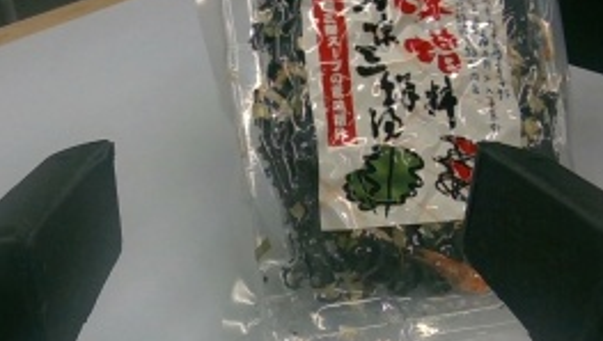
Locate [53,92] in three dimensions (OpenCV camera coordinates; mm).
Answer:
(-179, -56, 347)

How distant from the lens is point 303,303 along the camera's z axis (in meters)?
0.216

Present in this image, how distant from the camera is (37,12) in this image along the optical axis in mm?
1916

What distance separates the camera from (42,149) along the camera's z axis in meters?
0.297

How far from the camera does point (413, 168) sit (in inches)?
8.67

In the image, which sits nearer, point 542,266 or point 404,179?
point 542,266

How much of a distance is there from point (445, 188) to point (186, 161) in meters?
0.156

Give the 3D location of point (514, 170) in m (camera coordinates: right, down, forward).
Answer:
(0.039, 0.000, 0.095)

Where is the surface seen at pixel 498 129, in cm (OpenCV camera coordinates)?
(8.8, -1.8, 23.3)

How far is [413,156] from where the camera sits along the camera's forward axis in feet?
0.724

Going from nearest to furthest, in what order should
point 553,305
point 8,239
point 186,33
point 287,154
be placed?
point 8,239 < point 553,305 < point 287,154 < point 186,33

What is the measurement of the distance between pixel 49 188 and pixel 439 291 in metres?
0.186

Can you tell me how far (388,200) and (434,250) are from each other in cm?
3.1

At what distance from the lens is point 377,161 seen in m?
0.217

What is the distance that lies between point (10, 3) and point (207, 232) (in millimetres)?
1702

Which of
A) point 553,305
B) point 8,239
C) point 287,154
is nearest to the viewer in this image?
point 8,239

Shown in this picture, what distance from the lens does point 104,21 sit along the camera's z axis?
1.451 feet

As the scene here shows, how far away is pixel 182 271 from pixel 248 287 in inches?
1.32

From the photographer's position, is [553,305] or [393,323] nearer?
[553,305]

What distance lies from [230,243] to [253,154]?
63 mm

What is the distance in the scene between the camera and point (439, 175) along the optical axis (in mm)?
222

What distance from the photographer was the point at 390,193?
218 mm

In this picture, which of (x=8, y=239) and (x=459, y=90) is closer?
(x=8, y=239)
